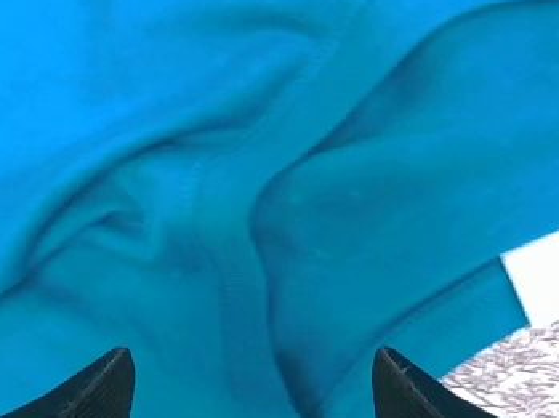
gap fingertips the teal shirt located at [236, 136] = 6.5 cm.
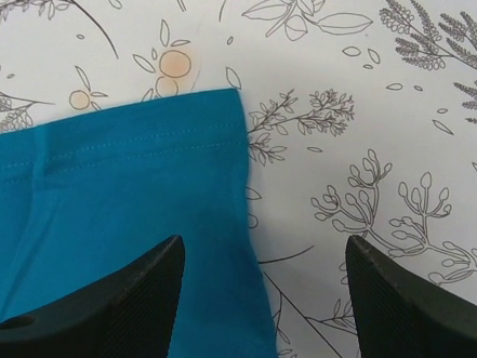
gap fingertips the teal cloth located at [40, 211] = 9.6 cm.
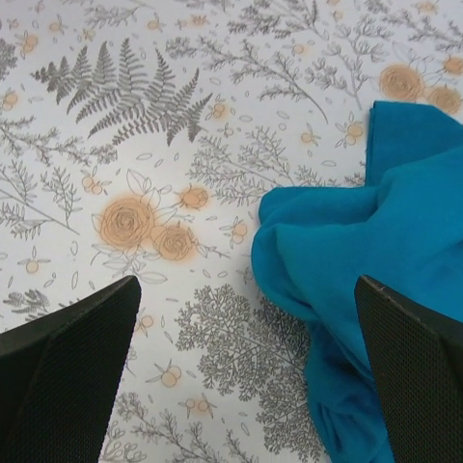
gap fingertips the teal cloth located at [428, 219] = 10.7 cm.
